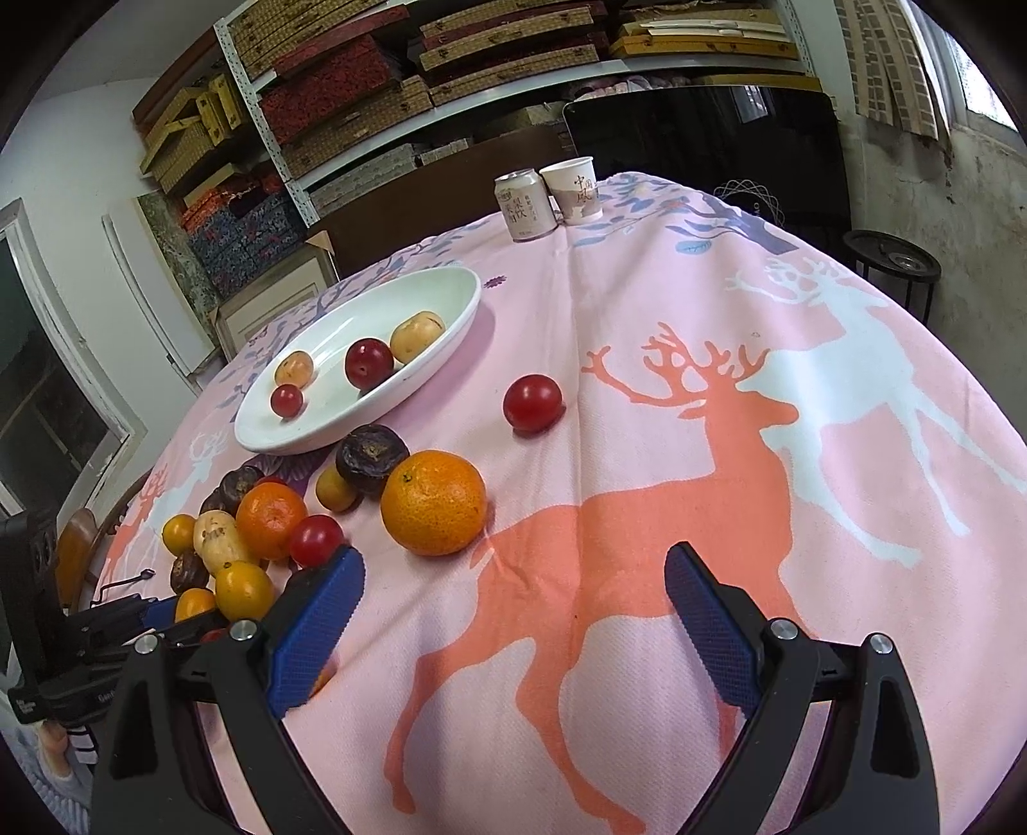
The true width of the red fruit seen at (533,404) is 31 mm.
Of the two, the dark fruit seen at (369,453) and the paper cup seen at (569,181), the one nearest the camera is the dark fruit.
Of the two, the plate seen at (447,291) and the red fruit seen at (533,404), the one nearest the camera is the red fruit.
